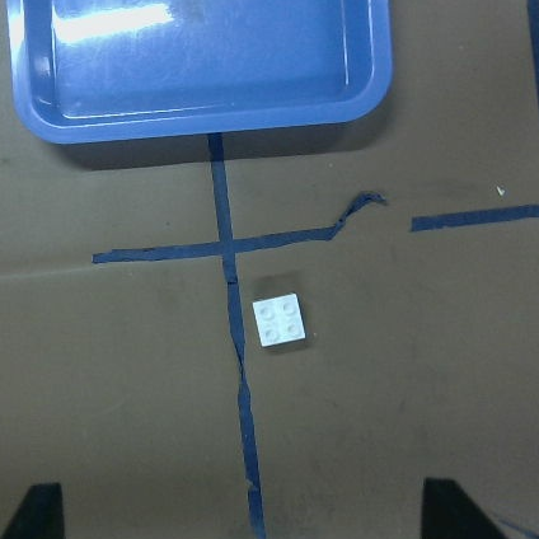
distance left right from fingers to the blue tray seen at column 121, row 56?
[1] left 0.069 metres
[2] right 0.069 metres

1

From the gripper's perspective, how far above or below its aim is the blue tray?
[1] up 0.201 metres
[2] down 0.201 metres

1

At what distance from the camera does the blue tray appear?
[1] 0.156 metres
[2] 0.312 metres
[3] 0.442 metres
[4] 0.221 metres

3

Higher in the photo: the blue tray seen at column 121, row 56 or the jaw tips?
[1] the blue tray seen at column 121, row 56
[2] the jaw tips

1

